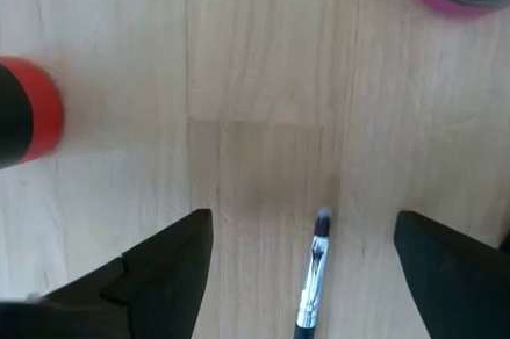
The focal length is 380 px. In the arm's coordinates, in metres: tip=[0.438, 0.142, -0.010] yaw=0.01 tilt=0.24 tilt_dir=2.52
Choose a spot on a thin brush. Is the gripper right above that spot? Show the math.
Thin brush: pixel (309, 293)
Going straight down, the gripper lands at: (310, 223)
Error right in the picture ≈ 0.000 m
Error up in the picture ≈ -0.022 m
Picture right, in the arm's axes = (cos(yaw), sin(yaw)) = (cos(0.01), sin(0.01)) = (1.000, 0.010)
Picture up, in the arm's axes = (-sin(yaw), cos(yaw)) = (-0.010, 1.000)
Move = error right × picture right + error up × picture up = 0.000 × (1.000, 0.010) + (-0.022) × (-0.010, 1.000) = (0.000, -0.022) m
New position = tip + move = (0.438, 0.142) + (0.000, -0.022) = (0.438, 0.120) m
Length of the move = √(0.000² + (-0.022)²) = 0.022 m
Lined up (within 0.02 m)? 0.022 ≥ 0.02, so no
